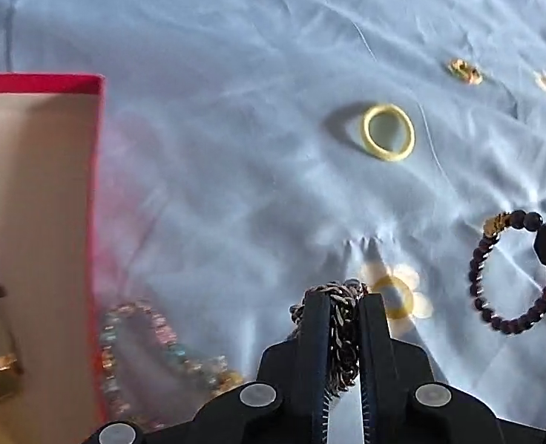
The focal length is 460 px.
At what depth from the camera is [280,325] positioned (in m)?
0.22

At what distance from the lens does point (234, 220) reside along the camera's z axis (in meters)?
0.25

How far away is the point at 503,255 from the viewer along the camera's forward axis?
0.26 meters

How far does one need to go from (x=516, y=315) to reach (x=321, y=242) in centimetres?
12.4

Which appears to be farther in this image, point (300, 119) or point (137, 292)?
point (300, 119)

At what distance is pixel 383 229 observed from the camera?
26.1 centimetres

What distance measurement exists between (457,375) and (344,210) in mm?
113

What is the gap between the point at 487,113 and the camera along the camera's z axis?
317mm

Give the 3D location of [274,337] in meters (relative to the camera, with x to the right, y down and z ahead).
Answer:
(0.000, 0.055, 0.214)

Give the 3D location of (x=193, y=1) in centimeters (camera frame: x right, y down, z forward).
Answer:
(-6.8, -17.4, 33.4)

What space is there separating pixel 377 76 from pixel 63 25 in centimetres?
23.8

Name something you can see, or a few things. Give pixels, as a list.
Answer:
- red box (95, 177)
- yellow ring (386, 133)
- pastel bead bracelet (147, 356)
- small gold ring (465, 69)
- silver chain bracelet (336, 334)

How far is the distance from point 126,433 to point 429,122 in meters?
0.28

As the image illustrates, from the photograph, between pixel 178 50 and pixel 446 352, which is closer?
pixel 446 352

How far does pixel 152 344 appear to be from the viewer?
0.658ft

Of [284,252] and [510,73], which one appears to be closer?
[284,252]

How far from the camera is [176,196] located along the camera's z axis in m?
0.25

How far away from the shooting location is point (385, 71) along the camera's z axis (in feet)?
1.08
